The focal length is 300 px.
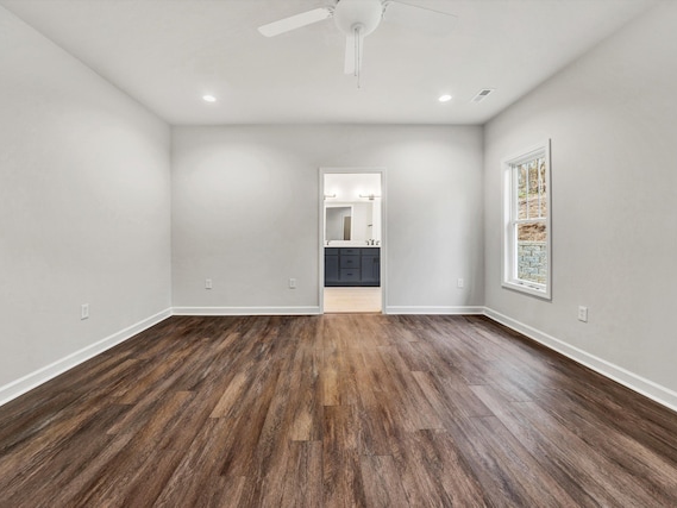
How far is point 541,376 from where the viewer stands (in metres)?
2.31

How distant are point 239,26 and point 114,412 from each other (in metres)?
2.70

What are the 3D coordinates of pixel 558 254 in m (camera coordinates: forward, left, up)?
(2.90, -2.05, 0.00)

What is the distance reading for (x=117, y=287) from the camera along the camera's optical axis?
2.98m

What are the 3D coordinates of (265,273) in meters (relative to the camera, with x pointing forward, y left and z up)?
(4.16, 1.01, -0.26)

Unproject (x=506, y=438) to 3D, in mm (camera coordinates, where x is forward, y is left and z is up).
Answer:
(1578, -855, -943)

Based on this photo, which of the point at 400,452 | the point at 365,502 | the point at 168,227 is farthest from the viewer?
the point at 168,227

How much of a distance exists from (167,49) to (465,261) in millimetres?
4039

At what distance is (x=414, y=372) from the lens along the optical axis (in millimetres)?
2362

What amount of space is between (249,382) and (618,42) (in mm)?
3650

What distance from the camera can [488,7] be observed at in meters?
2.05

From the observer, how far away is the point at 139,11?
2.00 metres

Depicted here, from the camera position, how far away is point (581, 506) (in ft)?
3.85

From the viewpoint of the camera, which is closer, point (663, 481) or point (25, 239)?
point (663, 481)

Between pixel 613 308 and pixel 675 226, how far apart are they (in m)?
0.72

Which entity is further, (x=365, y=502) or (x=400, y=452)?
(x=400, y=452)

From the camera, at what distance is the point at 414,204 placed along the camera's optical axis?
13.8 ft

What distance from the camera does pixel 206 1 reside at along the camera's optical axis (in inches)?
76.4

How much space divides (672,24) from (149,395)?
4.07 m

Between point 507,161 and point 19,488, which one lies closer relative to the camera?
point 19,488

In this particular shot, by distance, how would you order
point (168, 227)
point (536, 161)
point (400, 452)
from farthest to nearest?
point (168, 227), point (536, 161), point (400, 452)

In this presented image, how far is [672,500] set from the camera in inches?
47.7

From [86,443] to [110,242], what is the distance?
79.0 inches
